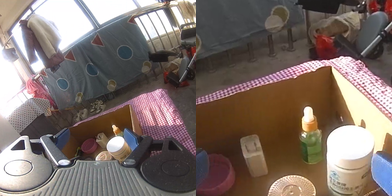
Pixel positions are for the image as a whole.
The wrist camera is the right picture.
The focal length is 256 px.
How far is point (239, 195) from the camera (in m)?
0.314
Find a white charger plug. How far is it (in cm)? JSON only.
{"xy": [254, 155], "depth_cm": 32.0}
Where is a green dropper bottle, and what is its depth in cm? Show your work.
Location: (310, 140)
Endpoints: (299, 135), (321, 134)
Size in pixels = sqrt((321 - 299)^2 + (135 - 134)^2) = 22 px
Physical size: about 2.9 cm
Depth = focal length * physical size / size in pixels = 256 * 2.9 / 22 = 33.7 cm
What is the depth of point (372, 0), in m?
1.428
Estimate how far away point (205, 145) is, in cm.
35.9
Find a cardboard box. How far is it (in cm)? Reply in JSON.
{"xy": [255, 106], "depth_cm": 36.1}
